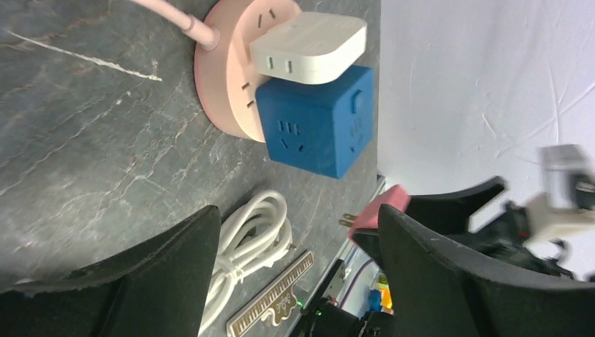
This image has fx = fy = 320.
[request] At which pixel can you see a blue cube adapter, and how far away, in inches?
[reply] (315, 129), 8 inches
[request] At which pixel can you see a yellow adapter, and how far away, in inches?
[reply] I don't see a yellow adapter.
[request] what is distance of the white adapter to the camera
(in inches) No need to be exact.
[reply] 7 inches
